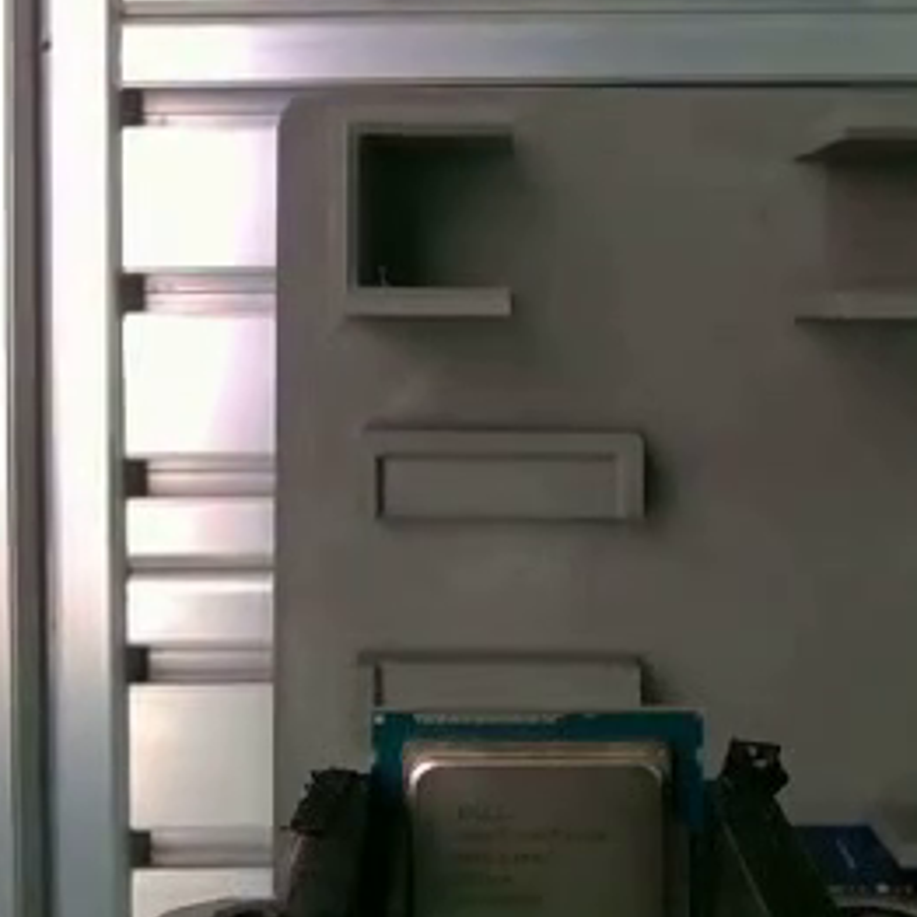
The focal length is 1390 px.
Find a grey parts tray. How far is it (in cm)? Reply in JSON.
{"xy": [624, 351], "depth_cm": 29.2}
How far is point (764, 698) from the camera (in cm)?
29.2
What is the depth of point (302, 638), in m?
0.291
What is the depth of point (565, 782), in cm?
14.9
